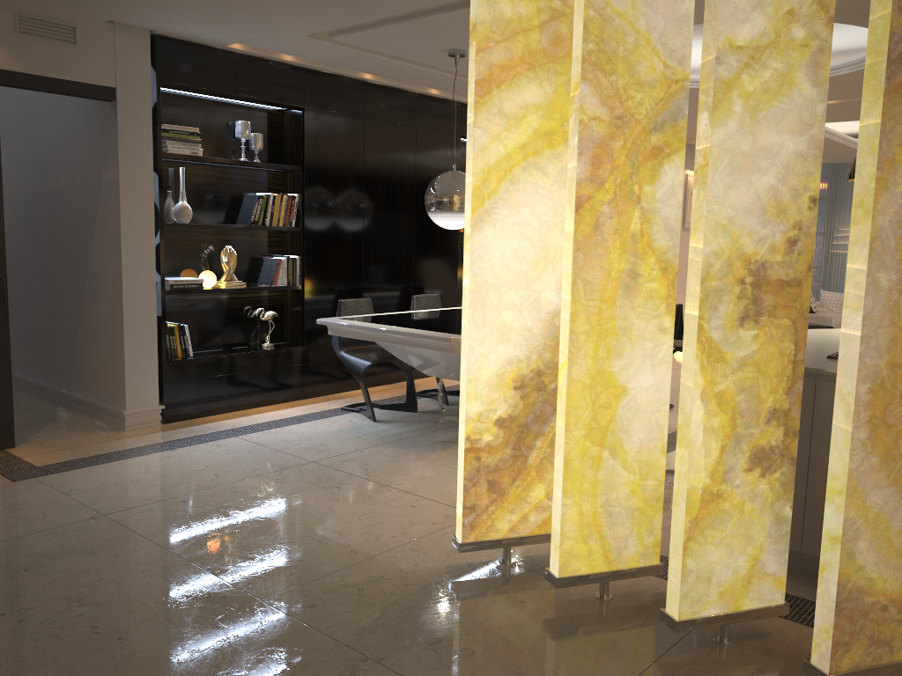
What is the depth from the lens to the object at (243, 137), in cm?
589.5
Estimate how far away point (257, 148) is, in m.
5.93
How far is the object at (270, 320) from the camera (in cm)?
621.9
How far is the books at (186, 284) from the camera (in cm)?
557.7
